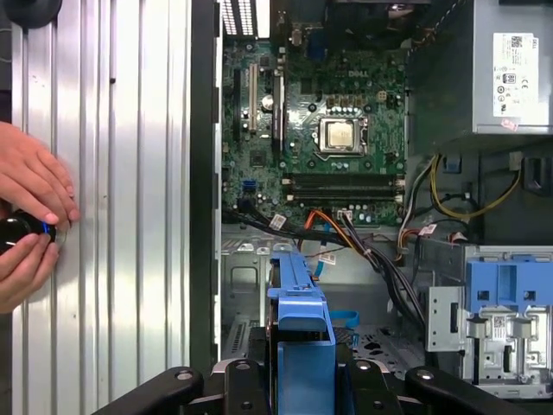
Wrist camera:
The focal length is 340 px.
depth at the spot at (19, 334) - 47.2 cm
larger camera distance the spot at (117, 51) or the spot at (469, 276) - the spot at (117, 51)
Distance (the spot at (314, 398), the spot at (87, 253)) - 44.3 cm
